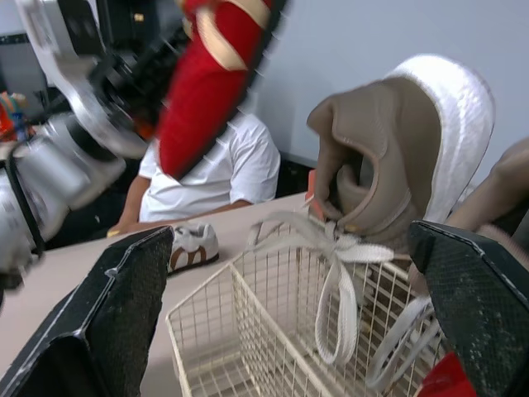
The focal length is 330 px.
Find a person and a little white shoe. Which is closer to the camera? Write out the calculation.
Person: pixel (248, 169), depth: about 93.4 cm
Little white shoe: pixel (194, 245), depth: about 52.1 cm
Comparison: 52.1 < 93.4
Answer: little white shoe
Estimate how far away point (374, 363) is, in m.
0.18
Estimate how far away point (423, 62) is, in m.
0.21
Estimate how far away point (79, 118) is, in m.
0.21
